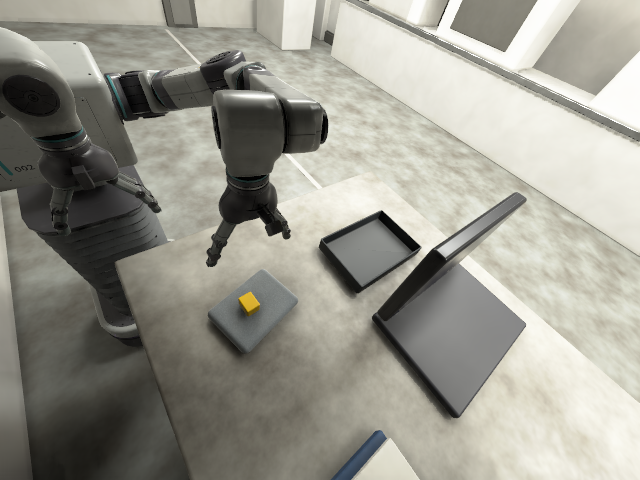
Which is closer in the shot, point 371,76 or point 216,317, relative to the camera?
point 216,317

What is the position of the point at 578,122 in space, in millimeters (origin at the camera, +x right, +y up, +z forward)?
(2714, 1233, 2691)

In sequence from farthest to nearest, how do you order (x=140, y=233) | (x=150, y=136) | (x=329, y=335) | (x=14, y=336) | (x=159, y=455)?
1. (x=150, y=136)
2. (x=14, y=336)
3. (x=159, y=455)
4. (x=140, y=233)
5. (x=329, y=335)

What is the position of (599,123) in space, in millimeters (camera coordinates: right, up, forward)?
(2814, 1173, 2581)

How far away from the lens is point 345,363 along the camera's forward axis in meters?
0.70

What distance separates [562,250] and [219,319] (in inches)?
129.07

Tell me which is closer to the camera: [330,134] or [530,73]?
[330,134]

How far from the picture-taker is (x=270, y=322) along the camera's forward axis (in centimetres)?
69.8

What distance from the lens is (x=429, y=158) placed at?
3212 mm

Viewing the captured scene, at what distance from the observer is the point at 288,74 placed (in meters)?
4.04

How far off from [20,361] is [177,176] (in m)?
1.51

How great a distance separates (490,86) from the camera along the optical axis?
3163 mm

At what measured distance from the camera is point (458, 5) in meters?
3.33

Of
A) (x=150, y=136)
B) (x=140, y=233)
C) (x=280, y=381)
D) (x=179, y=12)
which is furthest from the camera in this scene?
(x=179, y=12)

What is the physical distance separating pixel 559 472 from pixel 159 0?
647.4 cm

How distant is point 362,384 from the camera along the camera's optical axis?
0.67 metres

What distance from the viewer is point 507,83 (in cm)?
302.5

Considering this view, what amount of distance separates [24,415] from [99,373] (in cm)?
27.4

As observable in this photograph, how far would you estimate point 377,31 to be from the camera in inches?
158.66

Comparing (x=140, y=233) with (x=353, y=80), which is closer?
(x=140, y=233)

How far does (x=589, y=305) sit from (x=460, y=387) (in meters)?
2.42

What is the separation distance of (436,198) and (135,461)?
2.94 m

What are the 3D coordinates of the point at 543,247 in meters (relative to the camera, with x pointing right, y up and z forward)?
(2.207, -0.074, 2.531)
